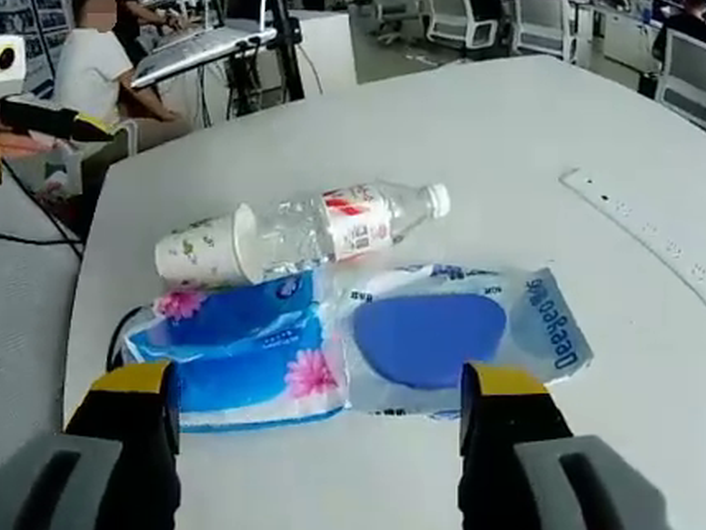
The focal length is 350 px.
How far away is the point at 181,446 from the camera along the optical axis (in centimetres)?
19.5

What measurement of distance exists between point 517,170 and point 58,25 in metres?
4.254

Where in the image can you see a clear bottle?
(334, 226)

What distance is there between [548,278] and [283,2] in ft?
2.301

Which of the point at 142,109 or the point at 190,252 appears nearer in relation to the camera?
the point at 190,252

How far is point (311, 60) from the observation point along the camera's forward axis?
1.744 m

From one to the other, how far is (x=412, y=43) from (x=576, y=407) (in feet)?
15.082

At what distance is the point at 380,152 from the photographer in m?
0.440

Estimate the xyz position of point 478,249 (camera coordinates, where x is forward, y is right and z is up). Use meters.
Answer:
(0.307, 0.116, 0.012)

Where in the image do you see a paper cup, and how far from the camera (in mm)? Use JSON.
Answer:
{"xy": [203, 257], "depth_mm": 257}

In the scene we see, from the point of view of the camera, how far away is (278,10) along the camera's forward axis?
1.854 ft

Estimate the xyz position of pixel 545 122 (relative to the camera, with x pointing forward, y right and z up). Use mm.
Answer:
(479, 329, 219)

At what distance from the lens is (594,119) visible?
48.3 centimetres

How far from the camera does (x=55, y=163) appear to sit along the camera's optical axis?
2.953 feet

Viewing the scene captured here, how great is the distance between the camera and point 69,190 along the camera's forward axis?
3.054 ft

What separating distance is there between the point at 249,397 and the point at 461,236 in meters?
0.233

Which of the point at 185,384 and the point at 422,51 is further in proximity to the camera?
the point at 422,51

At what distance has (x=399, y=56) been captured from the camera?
10.899ft
